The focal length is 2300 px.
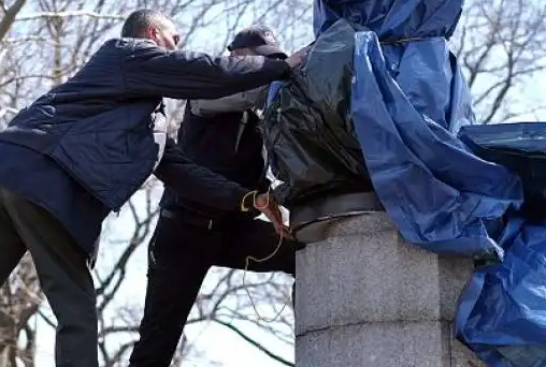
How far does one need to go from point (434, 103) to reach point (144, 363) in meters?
2.27

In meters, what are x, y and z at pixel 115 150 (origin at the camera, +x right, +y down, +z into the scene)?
(-0.58, -0.12, 8.51)

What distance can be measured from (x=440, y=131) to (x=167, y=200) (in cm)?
240

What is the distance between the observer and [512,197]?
887 cm

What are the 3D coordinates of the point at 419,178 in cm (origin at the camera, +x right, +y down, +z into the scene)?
(55, -2, 866)

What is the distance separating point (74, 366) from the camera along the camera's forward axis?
8.06m

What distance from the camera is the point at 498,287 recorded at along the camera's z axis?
8.62 metres

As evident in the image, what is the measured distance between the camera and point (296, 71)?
9.44 m

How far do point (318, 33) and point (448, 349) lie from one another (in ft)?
5.74

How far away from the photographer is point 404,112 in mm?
8702

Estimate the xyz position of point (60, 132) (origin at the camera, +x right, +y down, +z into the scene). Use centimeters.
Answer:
(-78, -19, 847)

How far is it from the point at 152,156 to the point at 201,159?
2.04 meters

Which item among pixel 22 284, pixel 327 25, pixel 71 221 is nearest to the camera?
pixel 71 221

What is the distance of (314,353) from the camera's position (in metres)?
9.17

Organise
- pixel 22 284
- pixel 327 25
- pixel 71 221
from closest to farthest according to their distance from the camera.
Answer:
1. pixel 71 221
2. pixel 327 25
3. pixel 22 284

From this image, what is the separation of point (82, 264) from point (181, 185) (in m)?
1.42

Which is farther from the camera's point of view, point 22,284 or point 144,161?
point 22,284

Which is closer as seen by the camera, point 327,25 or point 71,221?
point 71,221

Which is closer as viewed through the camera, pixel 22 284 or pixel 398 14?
pixel 398 14

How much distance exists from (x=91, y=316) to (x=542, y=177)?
6.46ft

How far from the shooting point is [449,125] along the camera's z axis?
9.19 metres

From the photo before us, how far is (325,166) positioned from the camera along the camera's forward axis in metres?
9.33

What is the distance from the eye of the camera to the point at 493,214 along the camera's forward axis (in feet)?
28.5
